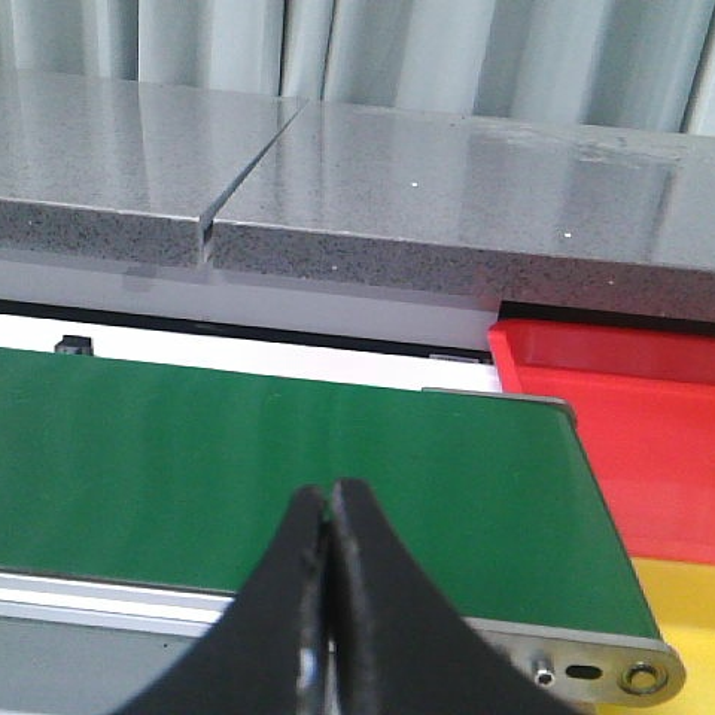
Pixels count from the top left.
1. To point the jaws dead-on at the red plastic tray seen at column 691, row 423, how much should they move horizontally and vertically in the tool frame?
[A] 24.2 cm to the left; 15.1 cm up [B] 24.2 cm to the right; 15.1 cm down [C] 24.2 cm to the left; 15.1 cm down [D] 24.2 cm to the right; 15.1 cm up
[B]
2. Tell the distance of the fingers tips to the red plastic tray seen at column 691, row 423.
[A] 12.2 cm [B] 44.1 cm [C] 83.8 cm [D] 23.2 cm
[B]
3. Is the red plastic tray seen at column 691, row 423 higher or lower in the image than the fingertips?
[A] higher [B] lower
[A]
